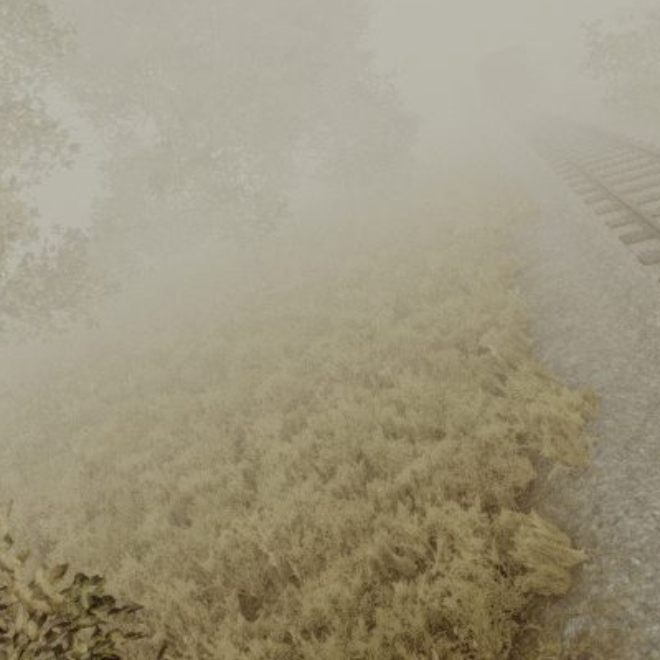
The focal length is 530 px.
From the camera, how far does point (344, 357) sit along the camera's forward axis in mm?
8266

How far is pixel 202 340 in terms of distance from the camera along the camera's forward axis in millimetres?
12911

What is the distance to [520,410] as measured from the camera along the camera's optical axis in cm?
583

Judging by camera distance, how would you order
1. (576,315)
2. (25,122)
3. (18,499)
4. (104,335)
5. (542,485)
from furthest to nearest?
(104,335), (25,122), (18,499), (576,315), (542,485)

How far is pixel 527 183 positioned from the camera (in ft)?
50.7

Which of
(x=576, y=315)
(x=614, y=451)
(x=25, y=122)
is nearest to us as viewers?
(x=614, y=451)

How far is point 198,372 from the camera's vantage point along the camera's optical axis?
10.9m

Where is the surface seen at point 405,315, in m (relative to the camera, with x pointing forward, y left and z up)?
(10.50, -1.50, 0.32)

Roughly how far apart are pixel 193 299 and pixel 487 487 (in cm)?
1303

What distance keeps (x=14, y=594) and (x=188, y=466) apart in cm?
463

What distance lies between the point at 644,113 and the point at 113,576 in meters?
23.1

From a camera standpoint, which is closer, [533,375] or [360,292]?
[533,375]

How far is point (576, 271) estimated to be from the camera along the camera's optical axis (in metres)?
8.26

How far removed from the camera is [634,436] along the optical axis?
15.3ft

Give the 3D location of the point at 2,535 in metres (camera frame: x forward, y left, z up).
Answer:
(7.32, 4.23, -2.60)

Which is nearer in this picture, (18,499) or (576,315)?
(576,315)

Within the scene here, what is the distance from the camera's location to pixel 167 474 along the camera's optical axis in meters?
7.47

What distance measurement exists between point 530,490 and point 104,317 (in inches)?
713

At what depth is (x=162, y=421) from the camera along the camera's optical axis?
883cm

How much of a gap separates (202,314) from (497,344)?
10.5m

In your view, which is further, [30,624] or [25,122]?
[25,122]

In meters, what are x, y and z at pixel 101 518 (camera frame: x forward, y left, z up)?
(7.28, 2.95, -2.40)
